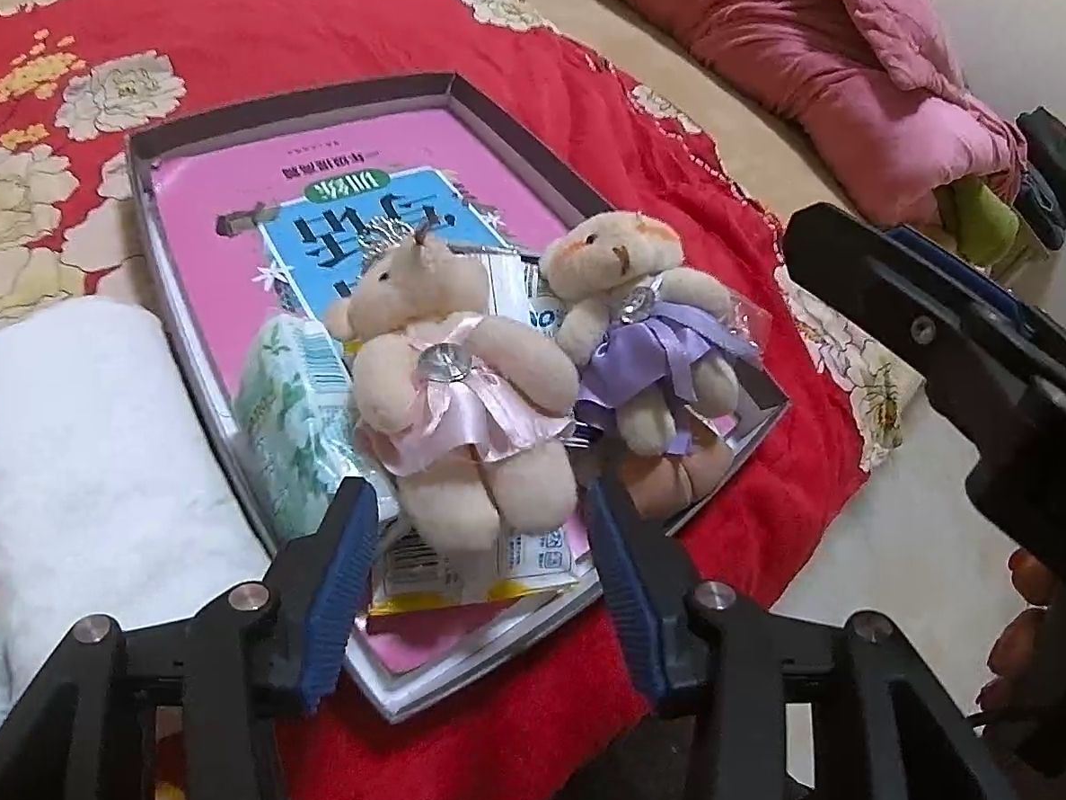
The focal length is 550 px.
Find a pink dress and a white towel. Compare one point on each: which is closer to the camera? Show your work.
Pink dress: pixel (474, 410), depth: about 14.9 cm
White towel: pixel (100, 499), depth: about 10.8 cm
Comparison: 10.8 < 14.9
Answer: white towel
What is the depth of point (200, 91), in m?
0.339
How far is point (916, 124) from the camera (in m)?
0.394
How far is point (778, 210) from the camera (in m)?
0.415
